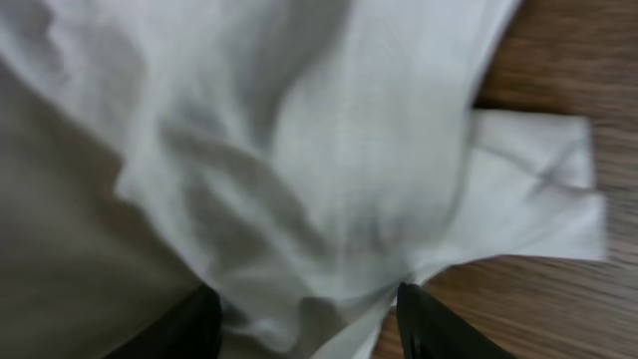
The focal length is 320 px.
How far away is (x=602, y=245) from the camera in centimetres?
7.6

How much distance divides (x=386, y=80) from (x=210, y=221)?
0.066 meters

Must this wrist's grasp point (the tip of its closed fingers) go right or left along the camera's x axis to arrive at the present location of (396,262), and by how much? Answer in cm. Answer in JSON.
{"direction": "right", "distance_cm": 2.5}

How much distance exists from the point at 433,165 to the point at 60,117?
0.113 m

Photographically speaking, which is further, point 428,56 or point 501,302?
point 501,302

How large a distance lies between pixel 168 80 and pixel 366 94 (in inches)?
2.12

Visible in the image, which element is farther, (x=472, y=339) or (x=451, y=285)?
(x=451, y=285)

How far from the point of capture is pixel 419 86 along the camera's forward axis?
2.92 inches

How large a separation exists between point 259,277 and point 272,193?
1.22 inches

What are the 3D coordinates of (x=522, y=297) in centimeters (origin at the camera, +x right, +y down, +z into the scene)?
(6.0, 3.4, 9.2)

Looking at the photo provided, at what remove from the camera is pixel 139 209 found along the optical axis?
10.6cm

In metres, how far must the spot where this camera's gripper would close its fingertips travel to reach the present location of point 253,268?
0.023

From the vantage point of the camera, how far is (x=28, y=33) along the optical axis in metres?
0.094

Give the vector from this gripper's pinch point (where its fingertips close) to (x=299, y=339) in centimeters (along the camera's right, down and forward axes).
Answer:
(-0.6, 2.2, 1.9)

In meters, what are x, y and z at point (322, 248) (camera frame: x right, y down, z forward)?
(0.002, 0.022, 0.099)

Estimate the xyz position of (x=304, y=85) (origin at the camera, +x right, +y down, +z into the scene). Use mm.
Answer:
(-3, -23, 80)

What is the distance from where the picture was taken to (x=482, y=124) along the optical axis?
7.3 cm

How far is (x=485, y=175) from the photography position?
0.254 feet

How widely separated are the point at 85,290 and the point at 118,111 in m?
0.067

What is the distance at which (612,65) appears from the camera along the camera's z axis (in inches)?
2.37

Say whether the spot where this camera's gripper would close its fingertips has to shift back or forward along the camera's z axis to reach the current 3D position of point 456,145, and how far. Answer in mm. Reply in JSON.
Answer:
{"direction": "back", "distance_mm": 18}

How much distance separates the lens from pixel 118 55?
0.300ft

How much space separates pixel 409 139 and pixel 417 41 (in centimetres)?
2.3

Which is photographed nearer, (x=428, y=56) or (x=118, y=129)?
(x=428, y=56)

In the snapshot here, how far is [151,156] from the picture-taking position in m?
0.097
